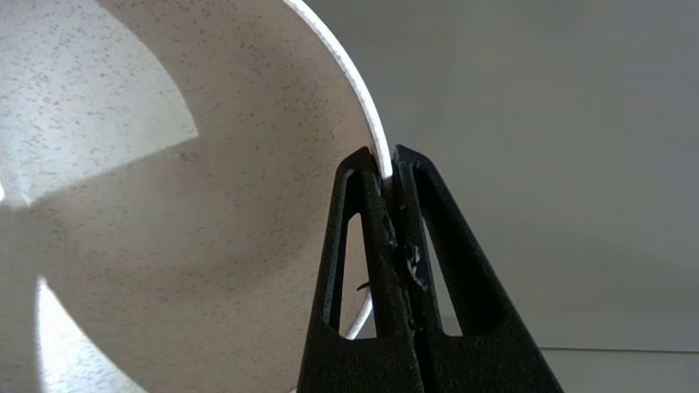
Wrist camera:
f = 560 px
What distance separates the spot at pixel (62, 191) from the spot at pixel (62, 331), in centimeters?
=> roughly 4 cm
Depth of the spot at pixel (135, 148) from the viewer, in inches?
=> That's 7 in.
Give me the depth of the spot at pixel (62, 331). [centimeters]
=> It's 17 cm away.
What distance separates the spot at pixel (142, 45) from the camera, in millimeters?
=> It's 156 mm away.
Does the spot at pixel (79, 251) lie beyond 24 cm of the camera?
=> nope
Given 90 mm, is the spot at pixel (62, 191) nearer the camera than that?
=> nope
